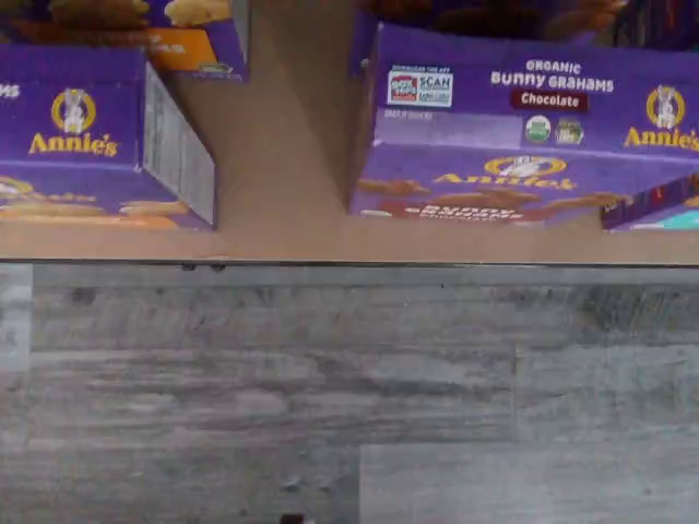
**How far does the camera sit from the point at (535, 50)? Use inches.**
10.1 inches

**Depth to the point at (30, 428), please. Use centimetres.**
49.6 centimetres

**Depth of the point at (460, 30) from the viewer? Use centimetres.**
37.4 centimetres

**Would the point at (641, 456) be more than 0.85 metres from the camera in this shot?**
No

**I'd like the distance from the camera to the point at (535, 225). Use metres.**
0.438 metres

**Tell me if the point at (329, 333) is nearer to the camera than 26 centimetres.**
No

